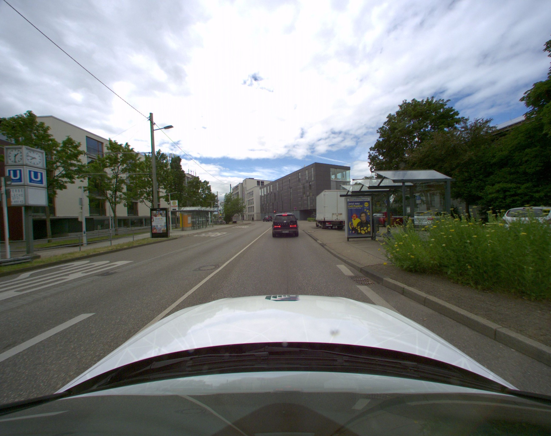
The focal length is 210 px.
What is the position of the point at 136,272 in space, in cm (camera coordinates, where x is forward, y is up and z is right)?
(653, -173, -451)

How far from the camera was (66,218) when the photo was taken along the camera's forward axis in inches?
904

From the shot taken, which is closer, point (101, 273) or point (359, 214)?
point (101, 273)

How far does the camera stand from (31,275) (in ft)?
21.3

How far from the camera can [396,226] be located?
5329 mm

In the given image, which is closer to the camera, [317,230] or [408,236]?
[408,236]

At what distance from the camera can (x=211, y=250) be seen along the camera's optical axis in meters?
10.1

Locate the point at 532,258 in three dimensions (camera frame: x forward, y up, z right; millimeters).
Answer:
(3246, -648, 3987)

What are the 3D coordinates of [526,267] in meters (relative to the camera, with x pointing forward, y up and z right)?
(3.26, -0.80, 3.90)

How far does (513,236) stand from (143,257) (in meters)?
11.6

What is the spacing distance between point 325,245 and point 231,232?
14.5 m

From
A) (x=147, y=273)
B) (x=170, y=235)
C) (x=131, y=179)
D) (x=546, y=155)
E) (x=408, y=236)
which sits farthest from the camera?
(x=131, y=179)

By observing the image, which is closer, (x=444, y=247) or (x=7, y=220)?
(x=444, y=247)

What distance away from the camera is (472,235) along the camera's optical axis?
3.81 metres

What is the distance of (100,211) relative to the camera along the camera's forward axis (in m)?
29.0

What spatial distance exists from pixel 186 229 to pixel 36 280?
59.4ft

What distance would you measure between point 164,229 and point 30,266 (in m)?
9.15

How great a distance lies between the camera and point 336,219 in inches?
700

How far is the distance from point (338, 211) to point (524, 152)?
11129mm

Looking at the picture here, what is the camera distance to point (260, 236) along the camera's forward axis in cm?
1560

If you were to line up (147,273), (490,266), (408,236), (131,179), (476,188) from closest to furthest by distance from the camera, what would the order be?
(490,266)
(408,236)
(147,273)
(476,188)
(131,179)

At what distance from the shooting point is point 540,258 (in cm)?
318

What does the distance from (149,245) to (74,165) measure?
12680mm
